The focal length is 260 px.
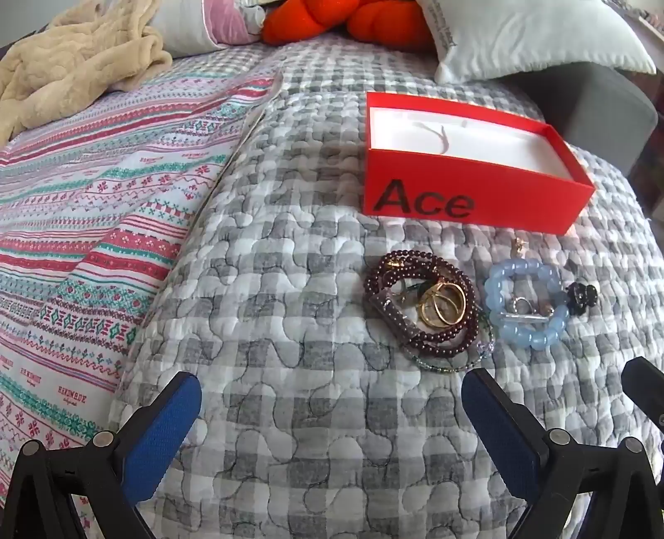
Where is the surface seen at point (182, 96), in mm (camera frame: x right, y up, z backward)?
(-277, 336, -442)

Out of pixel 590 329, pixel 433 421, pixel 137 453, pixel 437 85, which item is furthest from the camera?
pixel 437 85

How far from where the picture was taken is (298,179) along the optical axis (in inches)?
9.48

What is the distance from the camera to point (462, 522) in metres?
0.106

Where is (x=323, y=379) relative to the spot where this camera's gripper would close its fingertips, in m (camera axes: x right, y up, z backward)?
(-0.005, -0.017, -0.021)

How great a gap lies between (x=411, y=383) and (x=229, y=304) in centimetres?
11.4

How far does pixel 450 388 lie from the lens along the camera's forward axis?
5.86 inches

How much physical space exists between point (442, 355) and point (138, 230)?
0.300 metres

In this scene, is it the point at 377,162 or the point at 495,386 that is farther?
the point at 377,162

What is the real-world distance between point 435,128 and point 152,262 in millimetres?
287

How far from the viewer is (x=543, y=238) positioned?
208mm

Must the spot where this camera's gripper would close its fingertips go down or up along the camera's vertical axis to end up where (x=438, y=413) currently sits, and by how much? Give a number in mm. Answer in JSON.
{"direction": "down", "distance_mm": 34}

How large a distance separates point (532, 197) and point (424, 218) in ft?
0.279

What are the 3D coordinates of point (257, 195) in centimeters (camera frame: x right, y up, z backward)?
(-6.0, 6.6, -23.3)

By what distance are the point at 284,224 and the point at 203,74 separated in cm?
53.6

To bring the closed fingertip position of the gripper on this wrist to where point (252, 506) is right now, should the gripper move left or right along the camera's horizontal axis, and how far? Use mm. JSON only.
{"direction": "left", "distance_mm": 39}

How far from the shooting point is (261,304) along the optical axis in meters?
0.177

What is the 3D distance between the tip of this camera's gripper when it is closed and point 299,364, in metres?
0.032

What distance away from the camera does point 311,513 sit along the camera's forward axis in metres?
0.113

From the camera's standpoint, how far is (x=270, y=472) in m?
0.124

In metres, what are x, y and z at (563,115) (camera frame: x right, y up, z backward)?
(0.356, 0.252, -0.322)

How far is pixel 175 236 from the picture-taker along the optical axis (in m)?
0.282

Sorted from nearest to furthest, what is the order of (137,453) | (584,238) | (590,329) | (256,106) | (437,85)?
(137,453)
(590,329)
(584,238)
(256,106)
(437,85)

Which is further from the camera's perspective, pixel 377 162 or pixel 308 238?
pixel 308 238

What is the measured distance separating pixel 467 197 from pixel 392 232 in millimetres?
60

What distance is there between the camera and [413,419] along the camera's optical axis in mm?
140

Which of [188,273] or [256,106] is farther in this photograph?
[256,106]
